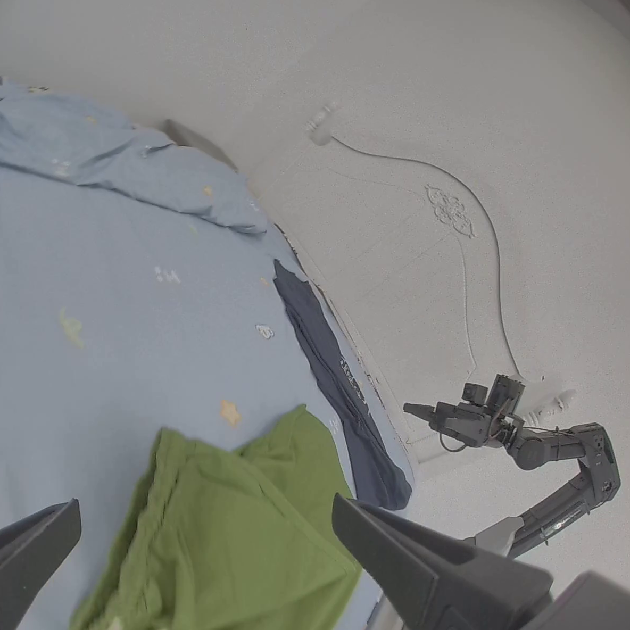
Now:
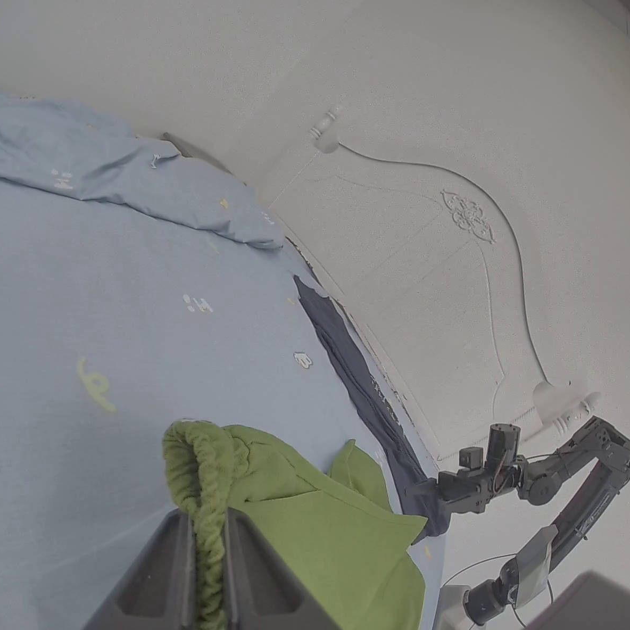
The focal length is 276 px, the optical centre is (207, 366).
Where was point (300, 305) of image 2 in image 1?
[273, 285]
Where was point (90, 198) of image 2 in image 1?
[84, 183]
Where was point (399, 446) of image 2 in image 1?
[359, 420]
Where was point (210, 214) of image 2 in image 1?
[193, 200]
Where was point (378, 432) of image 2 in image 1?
[337, 404]
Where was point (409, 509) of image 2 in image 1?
[362, 478]
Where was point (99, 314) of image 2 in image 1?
[82, 277]
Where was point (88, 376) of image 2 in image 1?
[69, 320]
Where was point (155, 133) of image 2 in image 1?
[155, 122]
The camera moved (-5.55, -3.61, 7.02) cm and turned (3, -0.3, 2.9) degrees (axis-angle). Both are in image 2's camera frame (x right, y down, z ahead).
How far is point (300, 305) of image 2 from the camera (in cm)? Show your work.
In image 1: (273, 285)
Lens distortion: small
With the camera's turn undone = (273, 285) rotated by (-3, 0.3, -2.9) degrees = (270, 297)
Disparity in x = 270 - 300 = -30 px
Pixels from centre = 270 - 207 = 63 px
Depth = (focal length * move right - pixels from centre * move ahead) / disparity = (276 * (-5.55) - 63 * 7.02) / (-30) = (-1531.8 - 442.26) / (-30) = -1974.06 / (-30) = 65.8 cm
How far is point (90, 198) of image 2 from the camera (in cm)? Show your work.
In image 1: (84, 183)
Lens distortion: too large to triangulate
Estimated depth ~ 36.3 cm
